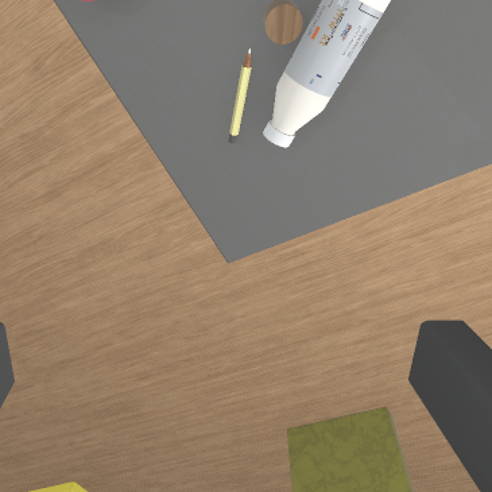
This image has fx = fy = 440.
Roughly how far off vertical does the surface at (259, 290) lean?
Roughly 90°.
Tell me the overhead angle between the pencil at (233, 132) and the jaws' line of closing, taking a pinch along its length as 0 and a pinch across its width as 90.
Roughly 83°.
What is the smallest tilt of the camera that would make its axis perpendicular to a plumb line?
Roughly 53°.
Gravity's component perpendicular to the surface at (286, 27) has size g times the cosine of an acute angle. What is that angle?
Roughly 0°.
